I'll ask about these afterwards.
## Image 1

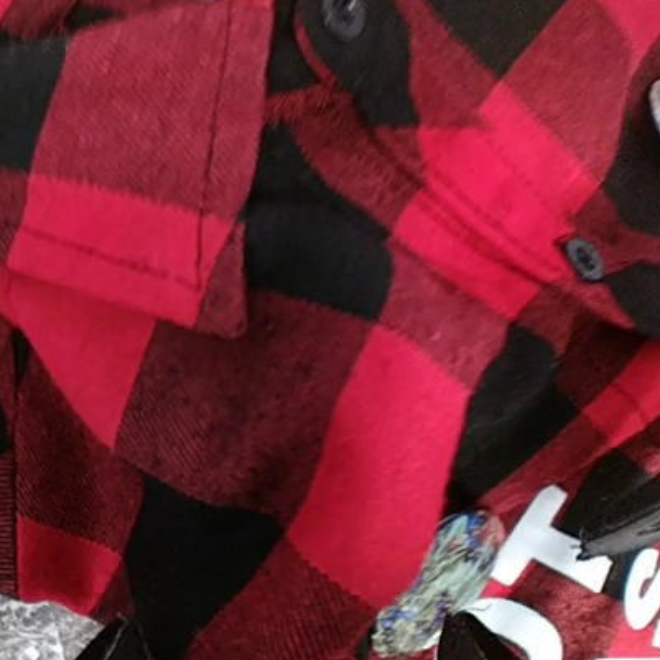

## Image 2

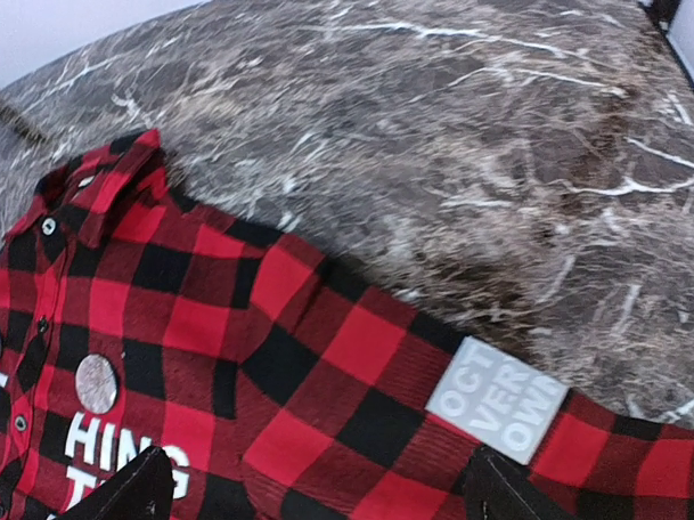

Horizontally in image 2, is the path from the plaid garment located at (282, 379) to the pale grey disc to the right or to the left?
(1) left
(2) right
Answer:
(1)
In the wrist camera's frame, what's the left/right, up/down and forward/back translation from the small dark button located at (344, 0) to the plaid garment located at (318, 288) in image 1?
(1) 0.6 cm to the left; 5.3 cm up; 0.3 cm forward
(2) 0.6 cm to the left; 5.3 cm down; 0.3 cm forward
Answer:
(2)
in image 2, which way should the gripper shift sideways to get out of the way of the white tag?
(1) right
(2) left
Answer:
(2)
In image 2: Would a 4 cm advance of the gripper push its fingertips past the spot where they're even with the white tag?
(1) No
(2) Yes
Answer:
(1)
